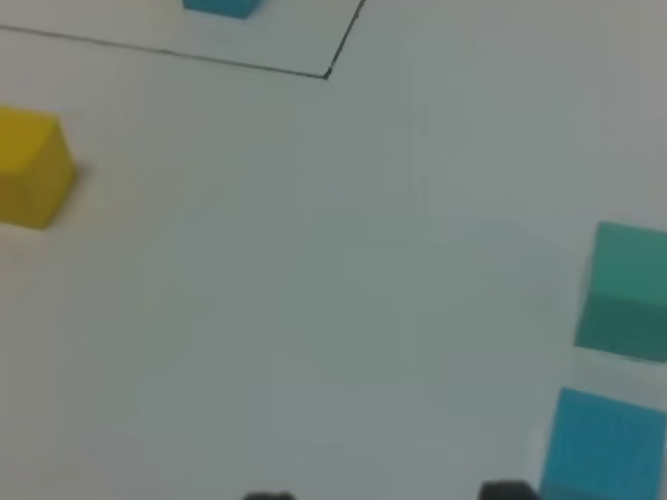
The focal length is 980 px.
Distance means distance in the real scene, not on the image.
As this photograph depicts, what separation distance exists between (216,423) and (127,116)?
19.2 centimetres

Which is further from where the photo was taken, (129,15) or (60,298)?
(129,15)

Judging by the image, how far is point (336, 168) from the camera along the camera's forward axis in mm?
482

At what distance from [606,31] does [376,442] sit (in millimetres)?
292

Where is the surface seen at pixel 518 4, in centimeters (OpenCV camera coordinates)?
(10.6, -14.0, 56.6)

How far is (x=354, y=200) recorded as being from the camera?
467mm

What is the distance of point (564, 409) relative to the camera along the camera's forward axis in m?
0.35

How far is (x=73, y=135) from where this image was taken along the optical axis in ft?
1.63

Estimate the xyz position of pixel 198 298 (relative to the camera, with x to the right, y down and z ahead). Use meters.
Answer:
(-0.059, 0.021, 0.429)

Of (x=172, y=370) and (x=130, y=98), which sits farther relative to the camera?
(x=130, y=98)

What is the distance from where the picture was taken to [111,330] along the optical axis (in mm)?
418

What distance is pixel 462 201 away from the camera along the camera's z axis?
0.47m

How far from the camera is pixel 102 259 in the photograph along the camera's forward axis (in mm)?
444

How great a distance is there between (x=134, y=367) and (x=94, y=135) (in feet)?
0.48

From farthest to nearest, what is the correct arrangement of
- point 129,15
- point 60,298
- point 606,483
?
point 129,15 → point 60,298 → point 606,483

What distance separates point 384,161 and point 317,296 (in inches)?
3.58

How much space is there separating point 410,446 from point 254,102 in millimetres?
217

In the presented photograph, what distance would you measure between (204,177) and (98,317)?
93 millimetres

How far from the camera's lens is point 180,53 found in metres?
0.54

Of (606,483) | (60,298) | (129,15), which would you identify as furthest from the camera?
(129,15)

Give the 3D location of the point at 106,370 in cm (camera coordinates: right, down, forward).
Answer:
(-9.3, 5.0, 40.4)

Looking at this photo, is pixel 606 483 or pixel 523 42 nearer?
pixel 606 483

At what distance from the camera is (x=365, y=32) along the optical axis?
551mm
